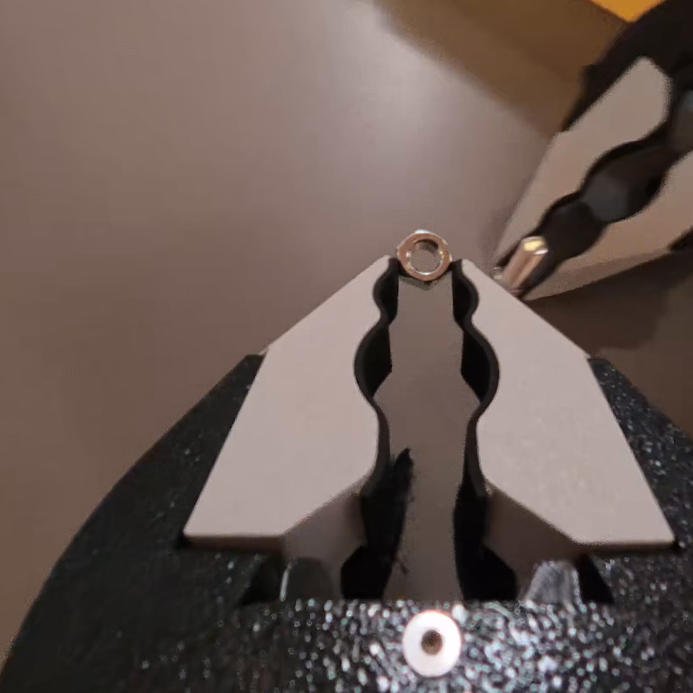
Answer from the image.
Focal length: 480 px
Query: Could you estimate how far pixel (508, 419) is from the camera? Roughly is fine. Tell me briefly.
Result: 8 centimetres from the camera.
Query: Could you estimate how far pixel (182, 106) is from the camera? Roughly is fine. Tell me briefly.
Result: 27 centimetres from the camera.
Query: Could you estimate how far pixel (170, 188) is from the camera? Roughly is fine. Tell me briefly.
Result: 25 centimetres from the camera.
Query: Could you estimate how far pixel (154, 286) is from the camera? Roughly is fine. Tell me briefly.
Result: 23 centimetres from the camera.
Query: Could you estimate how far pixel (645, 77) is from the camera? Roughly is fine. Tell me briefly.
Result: 16 centimetres from the camera.
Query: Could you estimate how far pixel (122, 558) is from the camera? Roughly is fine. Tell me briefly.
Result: 7 centimetres from the camera.
